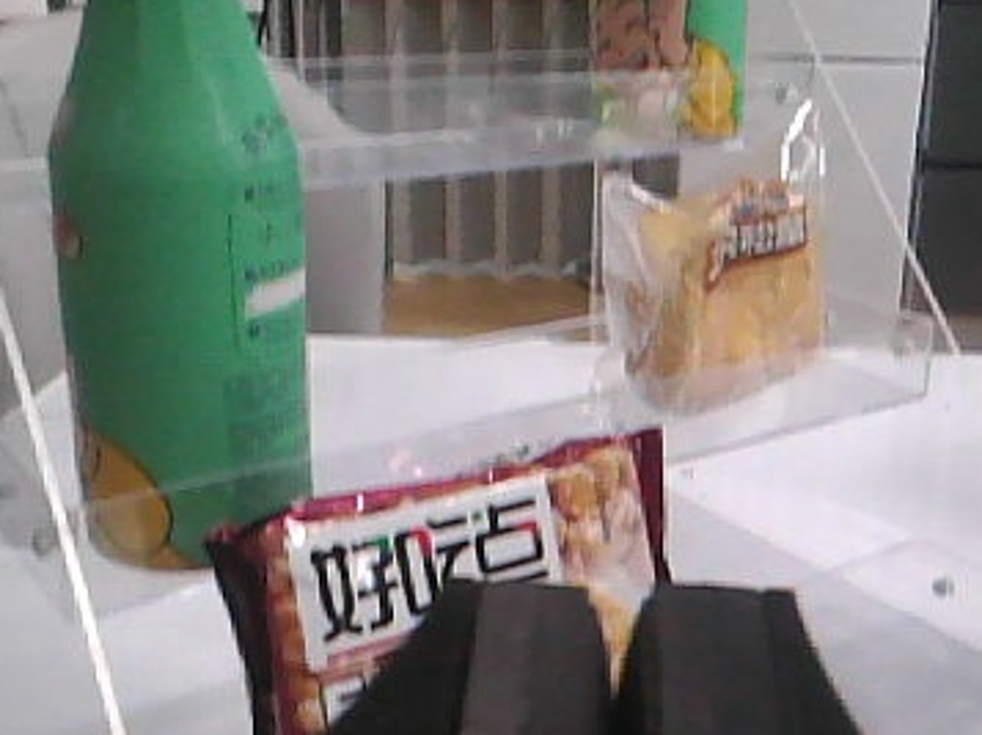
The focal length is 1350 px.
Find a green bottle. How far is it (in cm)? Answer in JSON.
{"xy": [174, 161], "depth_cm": 34.5}
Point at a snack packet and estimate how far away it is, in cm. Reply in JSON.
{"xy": [328, 584], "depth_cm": 35.0}
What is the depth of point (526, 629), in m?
0.108
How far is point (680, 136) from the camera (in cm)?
53.9
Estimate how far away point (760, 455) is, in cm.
75.4
